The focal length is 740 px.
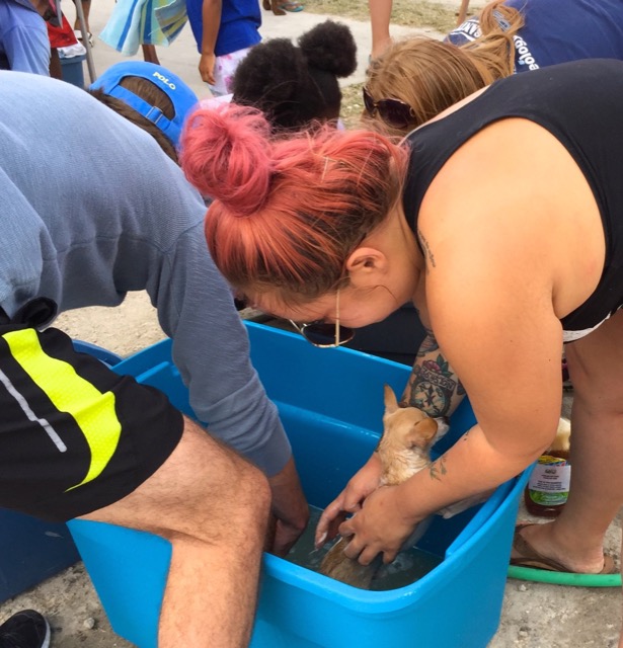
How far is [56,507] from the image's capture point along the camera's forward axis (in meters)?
0.82

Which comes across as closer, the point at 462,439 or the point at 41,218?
the point at 41,218

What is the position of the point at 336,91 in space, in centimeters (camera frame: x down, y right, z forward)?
(-62, 7, 197)

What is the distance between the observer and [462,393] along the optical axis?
4.37ft

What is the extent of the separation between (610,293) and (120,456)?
608 mm

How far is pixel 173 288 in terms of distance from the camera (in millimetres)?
1043

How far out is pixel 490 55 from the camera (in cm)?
139

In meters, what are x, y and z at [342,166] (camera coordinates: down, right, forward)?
(-0.18, 0.03, 0.82)

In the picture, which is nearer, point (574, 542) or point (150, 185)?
point (150, 185)

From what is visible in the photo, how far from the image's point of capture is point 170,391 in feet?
5.16

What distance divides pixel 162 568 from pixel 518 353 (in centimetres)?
63

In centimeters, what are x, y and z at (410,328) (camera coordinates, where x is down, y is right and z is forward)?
(1, 23, 174)

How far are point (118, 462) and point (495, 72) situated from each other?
1.00 meters

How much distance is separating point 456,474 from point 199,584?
1.19 feet

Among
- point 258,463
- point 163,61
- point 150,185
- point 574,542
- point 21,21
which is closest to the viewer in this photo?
point 150,185

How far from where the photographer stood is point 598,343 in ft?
3.83

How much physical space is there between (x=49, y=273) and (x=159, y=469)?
27cm

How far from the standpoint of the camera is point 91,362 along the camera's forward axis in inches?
33.6

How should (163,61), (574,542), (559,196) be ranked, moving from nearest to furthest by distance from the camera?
(559,196) → (574,542) → (163,61)

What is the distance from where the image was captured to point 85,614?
147 cm

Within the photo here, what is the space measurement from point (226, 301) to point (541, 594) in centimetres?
89

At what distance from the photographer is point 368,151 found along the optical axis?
84 cm

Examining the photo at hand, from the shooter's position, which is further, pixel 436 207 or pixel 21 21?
pixel 21 21
